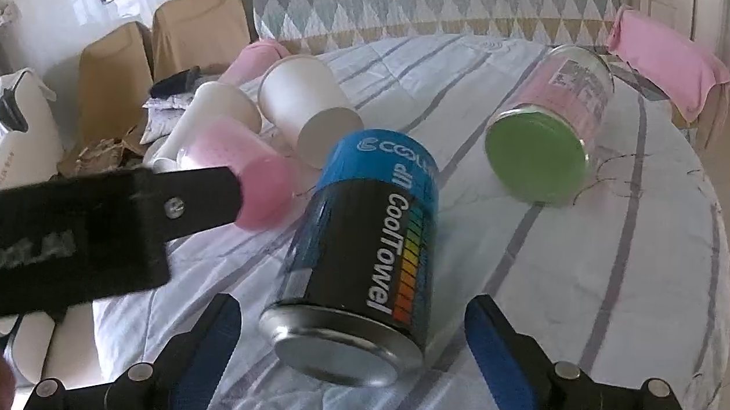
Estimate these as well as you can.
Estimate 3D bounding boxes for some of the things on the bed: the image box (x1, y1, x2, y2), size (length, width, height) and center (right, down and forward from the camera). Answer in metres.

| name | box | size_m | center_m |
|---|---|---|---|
| black and blue can | [260, 129, 438, 386] | [0.107, 0.053, 0.056] | [0.006, 0.024, 0.153] |

